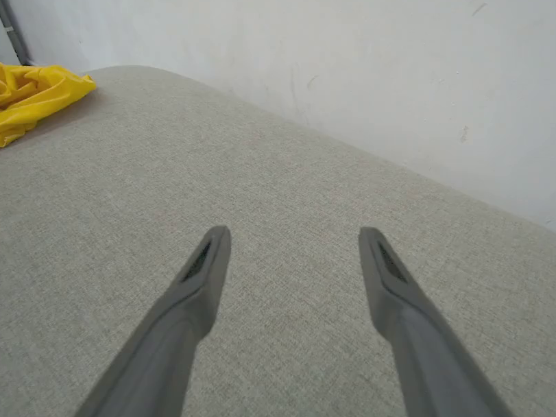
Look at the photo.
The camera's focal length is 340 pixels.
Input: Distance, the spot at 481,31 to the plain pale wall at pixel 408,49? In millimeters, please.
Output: It's about 80 millimeters.
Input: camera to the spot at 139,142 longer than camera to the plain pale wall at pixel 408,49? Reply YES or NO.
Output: NO
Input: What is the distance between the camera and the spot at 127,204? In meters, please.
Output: Looks like 0.248 meters.
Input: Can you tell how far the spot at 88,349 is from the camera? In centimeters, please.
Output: Its depth is about 16.8 centimeters.
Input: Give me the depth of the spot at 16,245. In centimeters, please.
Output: 21.8 centimeters, roughly.
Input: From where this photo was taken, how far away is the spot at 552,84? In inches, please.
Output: Its depth is about 11.5 inches.
